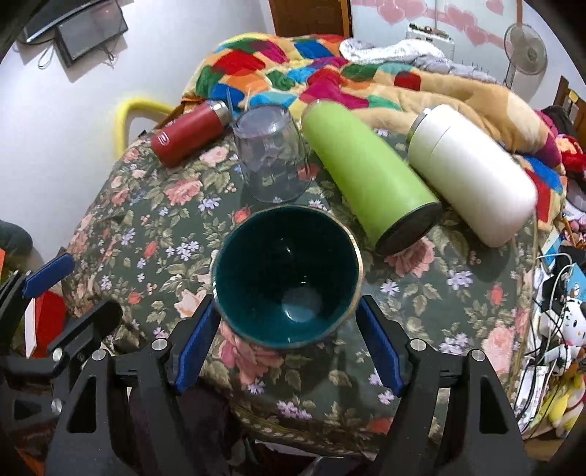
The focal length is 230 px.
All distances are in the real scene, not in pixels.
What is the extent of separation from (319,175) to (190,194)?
0.16m

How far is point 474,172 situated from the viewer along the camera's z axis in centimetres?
13.1

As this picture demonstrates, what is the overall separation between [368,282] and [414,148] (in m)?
0.13

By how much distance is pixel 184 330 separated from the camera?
0.08 metres

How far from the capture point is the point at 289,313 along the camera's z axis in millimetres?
150

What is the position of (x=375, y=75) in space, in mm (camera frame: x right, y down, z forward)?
(263, -487, 493)

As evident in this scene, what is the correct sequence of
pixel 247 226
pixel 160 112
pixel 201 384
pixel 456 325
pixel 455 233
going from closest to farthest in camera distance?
pixel 247 226
pixel 456 325
pixel 455 233
pixel 201 384
pixel 160 112

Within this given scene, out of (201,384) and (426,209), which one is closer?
(426,209)

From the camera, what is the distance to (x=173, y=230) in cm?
24.1

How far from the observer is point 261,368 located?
0.16 m

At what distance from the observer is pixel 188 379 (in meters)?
0.06

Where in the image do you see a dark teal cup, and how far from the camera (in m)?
[288, 276], 0.154 m

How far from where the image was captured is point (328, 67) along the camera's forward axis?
1.742 feet

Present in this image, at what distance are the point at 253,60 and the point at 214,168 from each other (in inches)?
21.47

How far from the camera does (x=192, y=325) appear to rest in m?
0.08

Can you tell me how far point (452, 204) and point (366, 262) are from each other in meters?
0.10

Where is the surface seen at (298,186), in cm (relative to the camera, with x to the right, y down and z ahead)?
(1.3, -5.5, 22.3)
